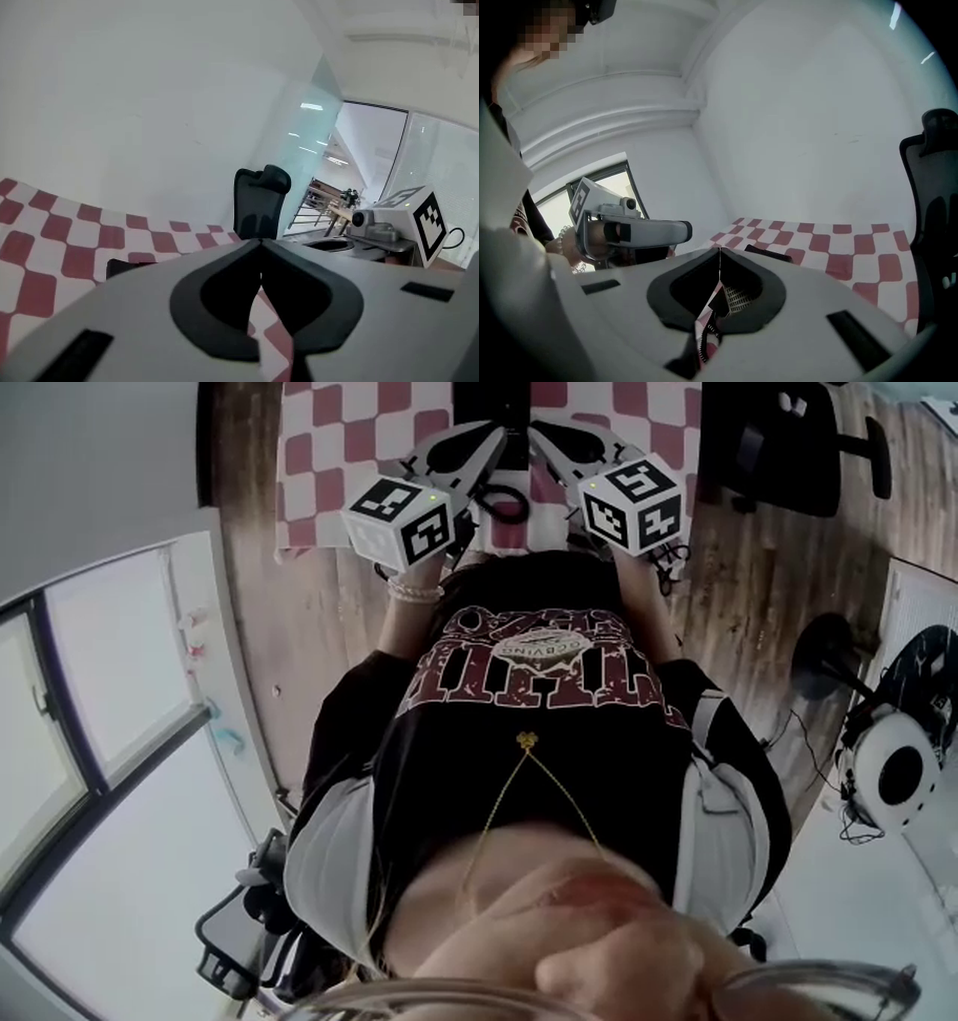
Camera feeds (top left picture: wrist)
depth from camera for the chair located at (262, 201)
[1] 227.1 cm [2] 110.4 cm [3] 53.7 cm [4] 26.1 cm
2
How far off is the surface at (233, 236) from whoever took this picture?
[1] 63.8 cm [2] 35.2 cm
1
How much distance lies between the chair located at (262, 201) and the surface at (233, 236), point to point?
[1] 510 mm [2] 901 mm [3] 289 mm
1
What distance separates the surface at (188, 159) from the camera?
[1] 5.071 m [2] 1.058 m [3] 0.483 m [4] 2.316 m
2
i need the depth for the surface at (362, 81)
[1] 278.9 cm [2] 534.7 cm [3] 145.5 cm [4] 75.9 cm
3
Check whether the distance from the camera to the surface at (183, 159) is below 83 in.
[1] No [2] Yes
2
